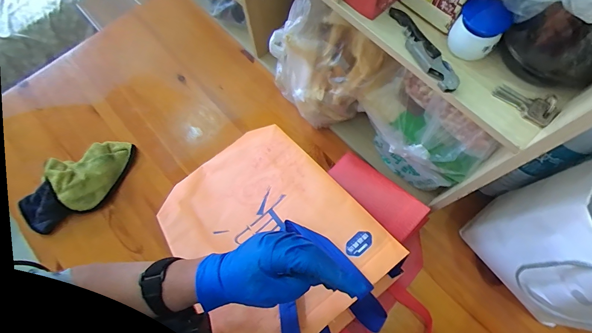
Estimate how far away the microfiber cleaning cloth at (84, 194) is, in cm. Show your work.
Edge pixels: (19, 211), (135, 150)
Actual size across the view ~ 25.2 cm
Size in pixels = sqrt((135 - 19)**2 + (211 - 150)**2) = 131 px
Focal length ~ 320 px
Depth = focal length * actual size / size in pixels = 320 * 25.2 / 131 = 61.6 cm
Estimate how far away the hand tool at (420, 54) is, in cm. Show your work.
Edge pixels: (390, 7), (453, 90)
Actual size across the view ~ 11.1 cm
Size in pixels = sqrt((453 - 390)**2 + (90 - 7)**2) = 104 px
Depth = focal length * actual size / size in pixels = 320 * 11.1 / 104 = 34.2 cm
